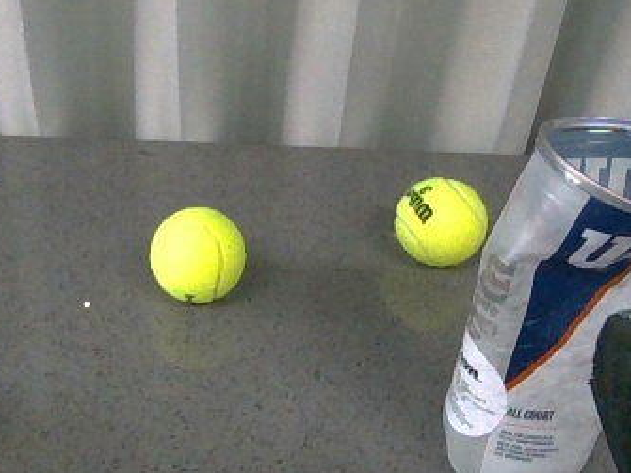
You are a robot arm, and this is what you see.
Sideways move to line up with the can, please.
right 15.4 centimetres
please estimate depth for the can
about 33.9 centimetres
